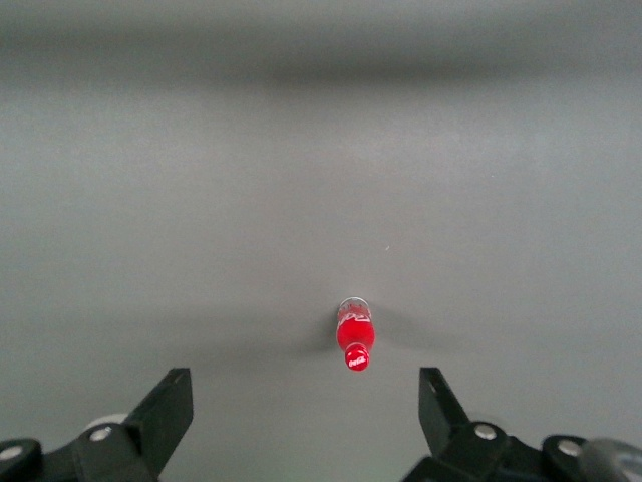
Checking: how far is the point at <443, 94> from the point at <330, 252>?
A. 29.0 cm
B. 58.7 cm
A

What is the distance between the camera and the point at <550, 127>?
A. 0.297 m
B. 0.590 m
B

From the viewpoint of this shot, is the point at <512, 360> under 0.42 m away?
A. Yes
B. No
B

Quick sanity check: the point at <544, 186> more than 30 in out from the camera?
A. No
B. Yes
A

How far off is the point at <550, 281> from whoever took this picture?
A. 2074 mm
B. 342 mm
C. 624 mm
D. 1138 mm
C

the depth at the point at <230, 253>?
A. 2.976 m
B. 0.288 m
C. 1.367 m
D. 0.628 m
D

